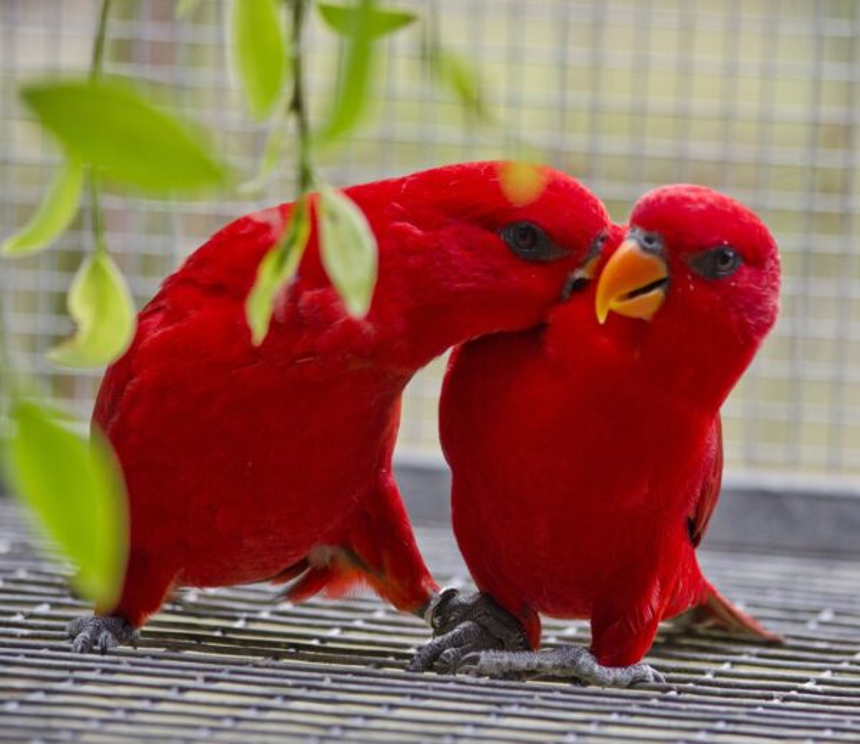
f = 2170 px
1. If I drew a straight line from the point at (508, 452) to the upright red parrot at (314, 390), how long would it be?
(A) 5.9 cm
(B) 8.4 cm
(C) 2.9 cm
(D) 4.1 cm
A
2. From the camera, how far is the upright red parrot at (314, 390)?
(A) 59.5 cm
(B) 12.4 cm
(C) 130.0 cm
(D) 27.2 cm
A
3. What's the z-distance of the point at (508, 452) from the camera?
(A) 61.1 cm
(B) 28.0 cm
A
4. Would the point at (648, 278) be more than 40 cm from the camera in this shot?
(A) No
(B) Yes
B
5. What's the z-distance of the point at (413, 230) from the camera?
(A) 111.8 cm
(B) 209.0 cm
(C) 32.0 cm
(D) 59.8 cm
D
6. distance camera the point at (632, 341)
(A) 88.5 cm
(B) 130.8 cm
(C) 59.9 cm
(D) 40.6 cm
C
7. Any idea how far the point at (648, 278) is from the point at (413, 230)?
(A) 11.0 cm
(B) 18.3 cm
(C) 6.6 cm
C
